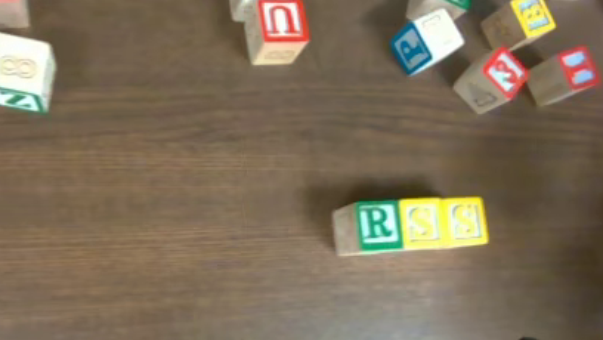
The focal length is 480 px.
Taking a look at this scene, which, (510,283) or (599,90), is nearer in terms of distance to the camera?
(510,283)

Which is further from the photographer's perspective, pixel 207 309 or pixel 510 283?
pixel 510 283

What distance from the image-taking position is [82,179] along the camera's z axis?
266 millimetres

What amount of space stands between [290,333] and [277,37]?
0.595 ft

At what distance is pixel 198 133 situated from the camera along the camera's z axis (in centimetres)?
29.9

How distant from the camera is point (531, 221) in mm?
376

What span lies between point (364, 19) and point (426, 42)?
5.1 centimetres

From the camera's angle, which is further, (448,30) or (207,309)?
(448,30)

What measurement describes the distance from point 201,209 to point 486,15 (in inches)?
11.02

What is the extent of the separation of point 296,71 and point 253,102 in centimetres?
4.0

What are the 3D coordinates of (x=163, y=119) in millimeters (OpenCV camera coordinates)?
(-86, -32, 293)

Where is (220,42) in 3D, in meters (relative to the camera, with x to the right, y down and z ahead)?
(-0.054, -0.084, 0.320)

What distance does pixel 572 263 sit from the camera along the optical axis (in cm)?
38.1

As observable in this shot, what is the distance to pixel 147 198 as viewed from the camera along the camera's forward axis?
10.91 inches

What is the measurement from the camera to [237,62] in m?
0.321

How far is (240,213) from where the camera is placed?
0.971 feet

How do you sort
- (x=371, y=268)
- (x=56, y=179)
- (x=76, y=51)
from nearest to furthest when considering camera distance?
1. (x=56, y=179)
2. (x=76, y=51)
3. (x=371, y=268)

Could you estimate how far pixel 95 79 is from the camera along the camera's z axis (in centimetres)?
28.4

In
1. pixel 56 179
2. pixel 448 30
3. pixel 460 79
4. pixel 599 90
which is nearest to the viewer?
pixel 56 179

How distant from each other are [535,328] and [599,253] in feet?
0.284

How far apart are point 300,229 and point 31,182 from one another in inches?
6.44

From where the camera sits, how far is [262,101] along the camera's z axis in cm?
32.0

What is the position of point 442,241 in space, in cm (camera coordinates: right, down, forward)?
(8.6, 4.5, 30.7)
